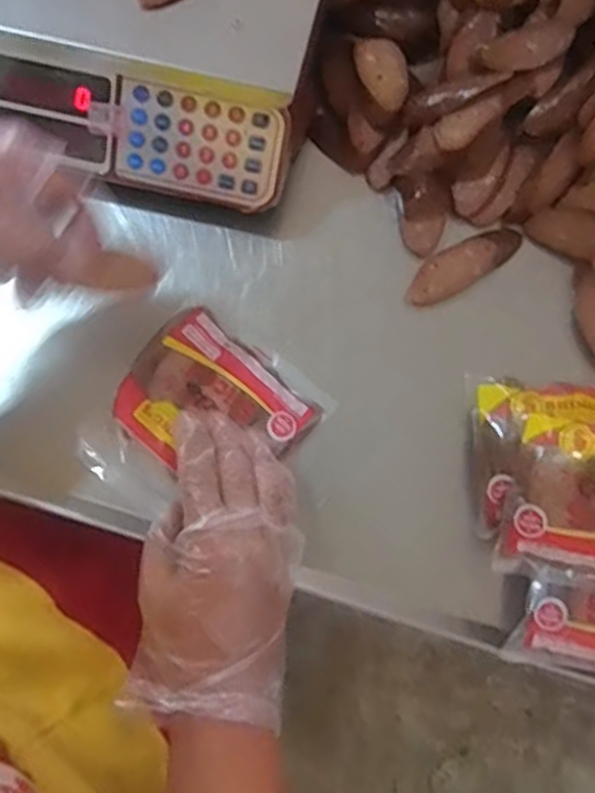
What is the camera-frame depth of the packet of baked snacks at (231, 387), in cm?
57.6
